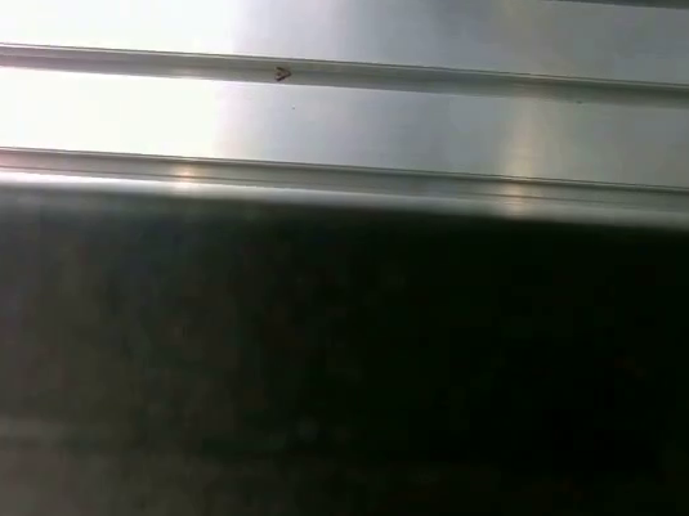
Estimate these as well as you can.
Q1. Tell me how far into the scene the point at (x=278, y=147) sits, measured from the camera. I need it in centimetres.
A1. 19.2 cm

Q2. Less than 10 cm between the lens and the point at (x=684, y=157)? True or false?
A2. false

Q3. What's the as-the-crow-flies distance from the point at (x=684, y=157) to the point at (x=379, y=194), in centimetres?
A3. 11.8 cm

